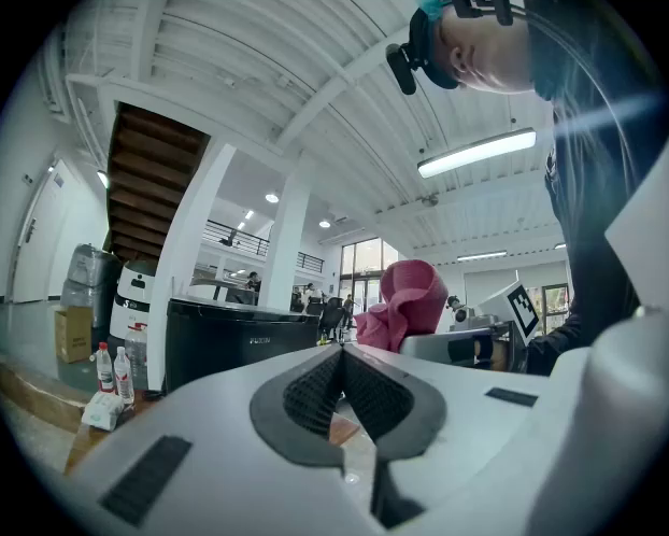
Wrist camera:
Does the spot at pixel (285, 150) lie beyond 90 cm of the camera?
yes
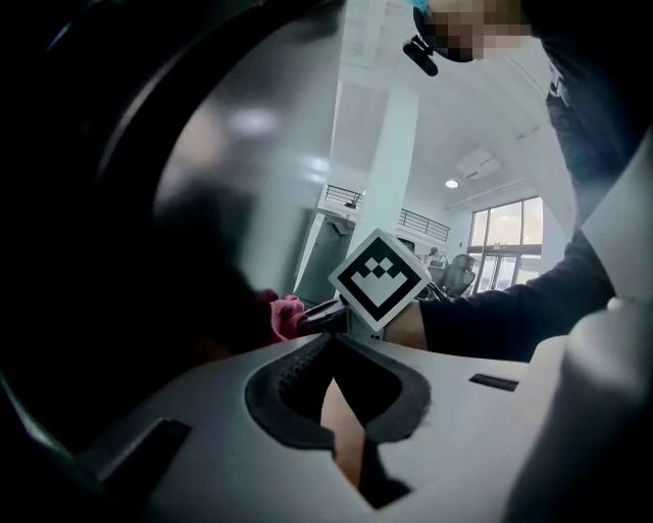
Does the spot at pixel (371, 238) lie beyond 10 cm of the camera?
yes
